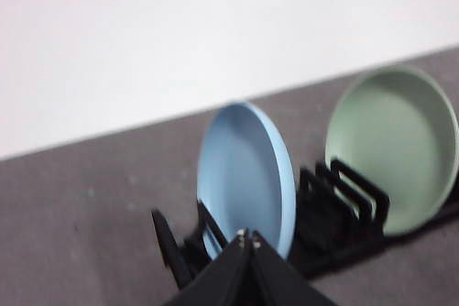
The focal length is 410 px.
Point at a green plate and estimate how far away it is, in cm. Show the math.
Location: (393, 130)
Edge pixels: (352, 86), (445, 200)
Size in pixels = √((445 − 352)² + (200 − 86)²) = 147 px
Actual size ≈ 18.3 cm
Distance = focal length × actual size / size in pixels = 410 × 18.3 / 147 = 51.0 cm
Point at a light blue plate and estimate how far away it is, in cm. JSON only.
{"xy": [245, 169], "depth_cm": 45.2}
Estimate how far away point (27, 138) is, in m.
0.754
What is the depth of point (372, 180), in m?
0.530
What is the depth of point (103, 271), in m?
0.493
